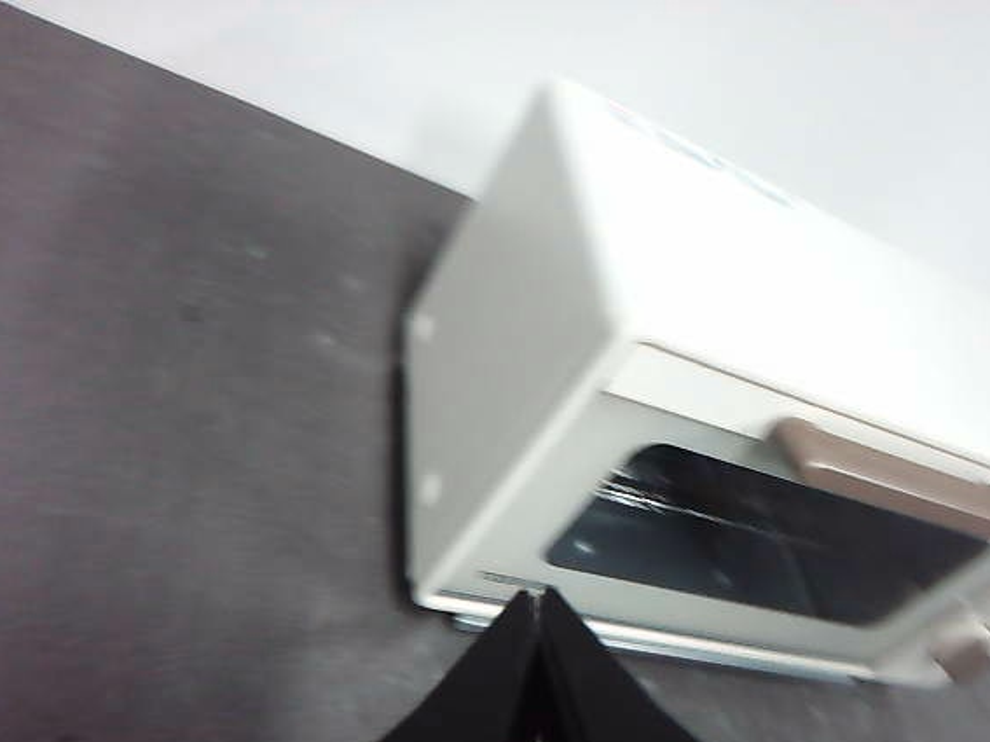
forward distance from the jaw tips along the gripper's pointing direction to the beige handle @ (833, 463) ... 0.163 metres.
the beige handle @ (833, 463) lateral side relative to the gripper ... Right.
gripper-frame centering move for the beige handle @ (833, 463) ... Right 0.107 metres, down 0.046 metres.
